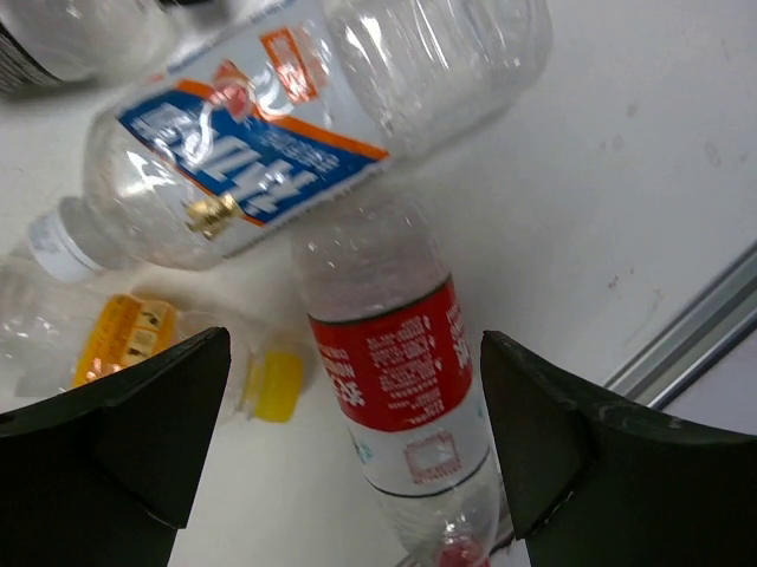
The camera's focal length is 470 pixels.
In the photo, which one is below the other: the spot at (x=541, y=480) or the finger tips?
the spot at (x=541, y=480)
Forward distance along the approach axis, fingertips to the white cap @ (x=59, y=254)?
about 0.039 m
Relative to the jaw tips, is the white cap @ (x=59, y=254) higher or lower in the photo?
higher
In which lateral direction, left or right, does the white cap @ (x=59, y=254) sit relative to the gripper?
left
